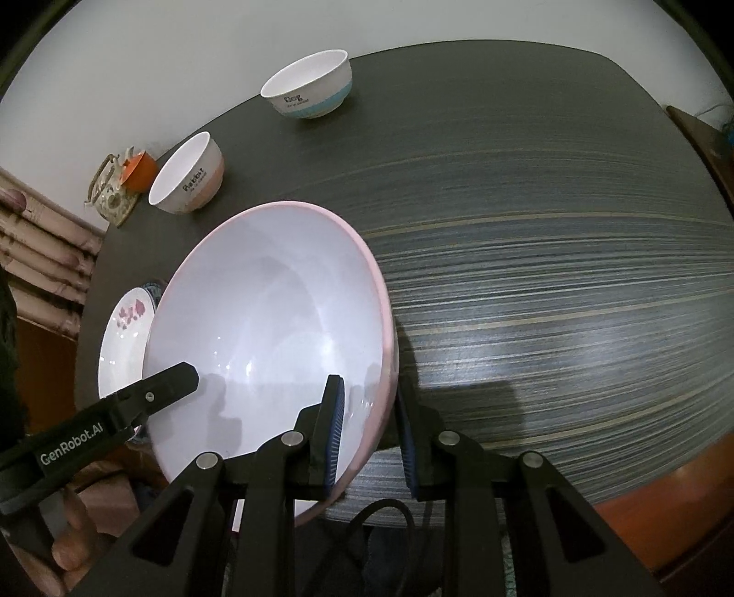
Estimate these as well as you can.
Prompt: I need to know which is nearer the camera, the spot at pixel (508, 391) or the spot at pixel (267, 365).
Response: The spot at pixel (508, 391) is closer to the camera.

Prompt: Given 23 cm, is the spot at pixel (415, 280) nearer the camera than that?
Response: Yep

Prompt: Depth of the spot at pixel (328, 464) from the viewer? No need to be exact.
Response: 7 cm from the camera.

